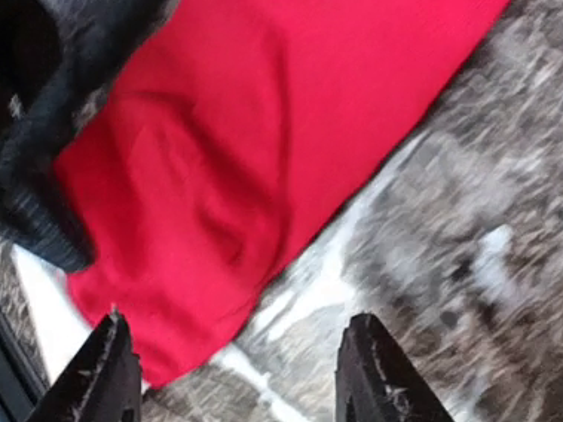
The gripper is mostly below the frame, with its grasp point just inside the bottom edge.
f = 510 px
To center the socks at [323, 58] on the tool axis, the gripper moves 23 mm right and 54 mm up.
